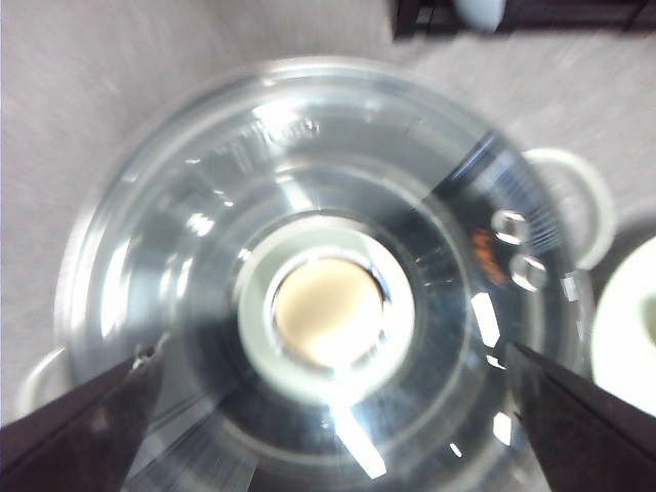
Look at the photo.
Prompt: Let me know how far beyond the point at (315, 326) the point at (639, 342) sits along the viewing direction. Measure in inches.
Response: 7.7 inches

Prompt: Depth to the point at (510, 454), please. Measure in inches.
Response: 8.8 inches

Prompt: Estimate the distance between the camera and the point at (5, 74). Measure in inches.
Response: 14.7 inches

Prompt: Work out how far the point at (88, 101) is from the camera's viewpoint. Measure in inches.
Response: 14.7 inches

